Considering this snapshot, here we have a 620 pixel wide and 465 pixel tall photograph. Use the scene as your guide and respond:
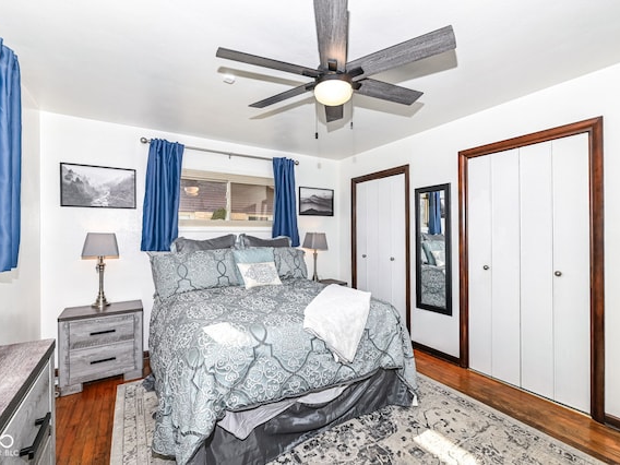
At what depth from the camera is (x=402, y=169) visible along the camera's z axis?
3.89m

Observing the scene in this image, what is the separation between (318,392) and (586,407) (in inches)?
80.7

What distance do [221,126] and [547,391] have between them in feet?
12.8

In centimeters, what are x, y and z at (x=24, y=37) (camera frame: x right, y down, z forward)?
(-167, -114, 192)

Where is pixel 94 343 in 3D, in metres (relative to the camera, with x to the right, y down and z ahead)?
(-1.88, 0.97, 2.85)

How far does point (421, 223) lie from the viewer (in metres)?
3.64

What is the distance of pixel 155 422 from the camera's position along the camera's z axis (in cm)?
210

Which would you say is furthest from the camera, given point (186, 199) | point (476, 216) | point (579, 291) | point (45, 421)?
point (186, 199)

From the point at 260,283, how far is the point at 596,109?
9.93 ft

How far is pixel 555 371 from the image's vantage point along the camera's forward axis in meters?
2.53

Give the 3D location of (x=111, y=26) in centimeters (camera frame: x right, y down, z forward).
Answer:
(-110, -115, 181)

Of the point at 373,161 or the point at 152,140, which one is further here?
the point at 373,161

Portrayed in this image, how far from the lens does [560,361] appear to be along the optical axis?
2.50 m

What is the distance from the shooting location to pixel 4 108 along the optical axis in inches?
67.5

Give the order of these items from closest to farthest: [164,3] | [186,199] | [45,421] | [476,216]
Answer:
[45,421] < [164,3] < [476,216] < [186,199]

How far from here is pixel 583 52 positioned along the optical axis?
2046mm

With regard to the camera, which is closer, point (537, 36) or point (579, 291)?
point (537, 36)

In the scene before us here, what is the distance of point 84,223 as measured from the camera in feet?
10.7

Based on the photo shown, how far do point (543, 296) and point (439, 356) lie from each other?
4.25 feet

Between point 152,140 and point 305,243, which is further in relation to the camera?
point 305,243

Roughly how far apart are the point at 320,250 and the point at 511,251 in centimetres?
244

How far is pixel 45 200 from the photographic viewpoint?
10.2ft

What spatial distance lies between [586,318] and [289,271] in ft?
8.53
